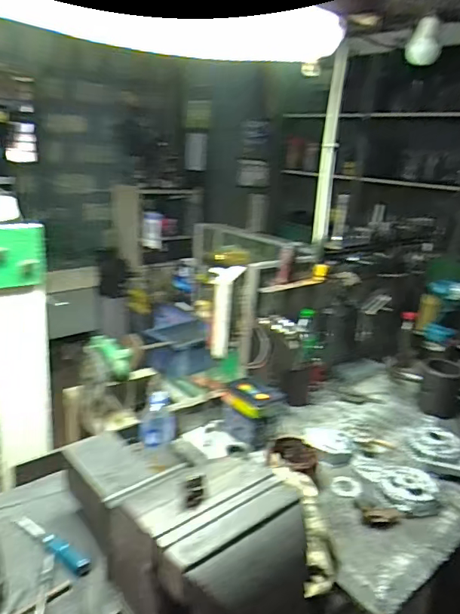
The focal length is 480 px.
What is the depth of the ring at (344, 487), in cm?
101.8
